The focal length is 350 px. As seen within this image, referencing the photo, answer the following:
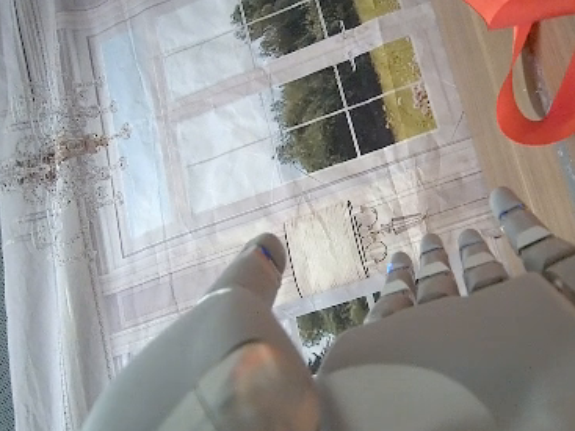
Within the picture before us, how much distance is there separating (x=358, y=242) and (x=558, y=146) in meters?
0.32

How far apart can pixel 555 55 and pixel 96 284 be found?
2.323ft

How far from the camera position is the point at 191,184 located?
0.62 metres

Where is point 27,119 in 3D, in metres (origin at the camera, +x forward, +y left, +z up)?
(0.763, 0.467, 0.165)

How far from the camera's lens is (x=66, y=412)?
660 millimetres

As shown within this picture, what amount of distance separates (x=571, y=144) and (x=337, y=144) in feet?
1.19

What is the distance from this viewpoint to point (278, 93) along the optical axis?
58.6 centimetres

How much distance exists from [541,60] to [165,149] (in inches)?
22.73

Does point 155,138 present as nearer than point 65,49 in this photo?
Yes

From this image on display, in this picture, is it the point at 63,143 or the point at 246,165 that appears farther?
the point at 63,143

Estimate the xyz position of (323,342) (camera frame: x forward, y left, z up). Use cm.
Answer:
(52.2, -5.8, -17.3)

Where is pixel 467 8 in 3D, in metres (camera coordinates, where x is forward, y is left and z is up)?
(0.342, -0.195, 0.207)

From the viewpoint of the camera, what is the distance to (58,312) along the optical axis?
0.69 meters

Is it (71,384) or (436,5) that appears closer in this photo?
(436,5)

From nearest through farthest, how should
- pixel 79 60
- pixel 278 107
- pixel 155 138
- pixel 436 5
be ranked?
1. pixel 436 5
2. pixel 278 107
3. pixel 155 138
4. pixel 79 60

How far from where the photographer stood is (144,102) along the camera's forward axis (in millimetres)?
677

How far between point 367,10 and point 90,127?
20.70 inches

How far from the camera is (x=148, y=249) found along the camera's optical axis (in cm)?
64.2

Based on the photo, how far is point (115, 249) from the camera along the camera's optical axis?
66.8 centimetres

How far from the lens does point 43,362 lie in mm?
689

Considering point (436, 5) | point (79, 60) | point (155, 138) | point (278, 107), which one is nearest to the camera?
point (436, 5)

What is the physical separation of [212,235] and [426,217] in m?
0.34

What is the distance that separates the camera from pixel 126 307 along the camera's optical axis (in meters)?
0.65
